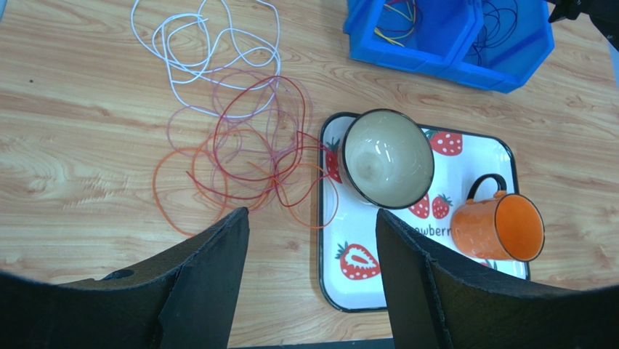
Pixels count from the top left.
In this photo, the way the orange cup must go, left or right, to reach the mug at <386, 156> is left.
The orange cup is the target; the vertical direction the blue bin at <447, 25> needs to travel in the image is down.
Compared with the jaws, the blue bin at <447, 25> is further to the right in the image.
